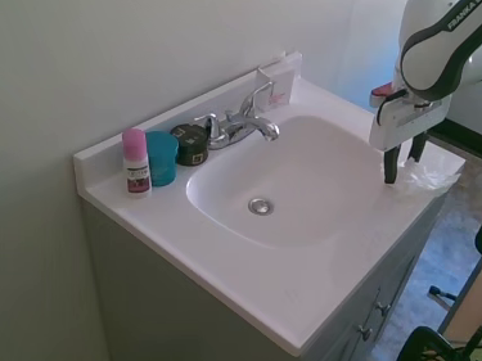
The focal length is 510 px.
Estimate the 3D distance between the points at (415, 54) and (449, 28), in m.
0.06
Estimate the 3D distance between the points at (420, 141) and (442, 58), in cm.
29.5
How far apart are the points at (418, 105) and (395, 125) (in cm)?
5.8
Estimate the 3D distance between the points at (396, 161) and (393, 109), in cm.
12.3
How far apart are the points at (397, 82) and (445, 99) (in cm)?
13.5
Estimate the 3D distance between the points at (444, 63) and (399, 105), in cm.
16.7
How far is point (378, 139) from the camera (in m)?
0.87
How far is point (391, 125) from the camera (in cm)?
85.6
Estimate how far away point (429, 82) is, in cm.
71.7
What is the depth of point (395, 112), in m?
0.85
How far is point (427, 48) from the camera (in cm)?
70.4
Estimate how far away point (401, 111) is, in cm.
85.9
